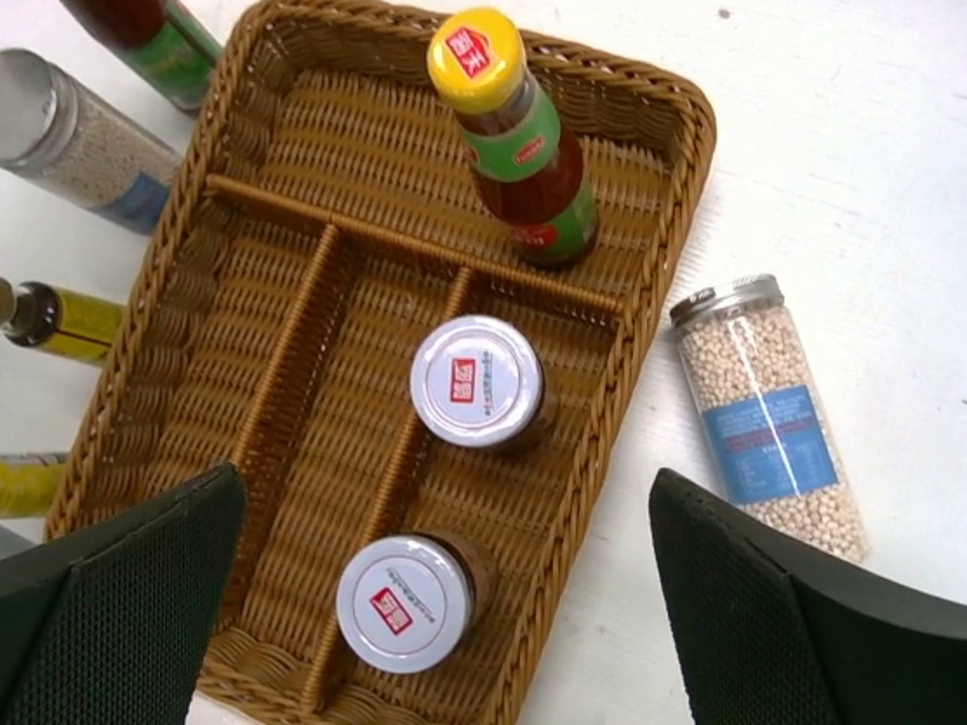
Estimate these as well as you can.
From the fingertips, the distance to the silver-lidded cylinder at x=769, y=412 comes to 235 mm.
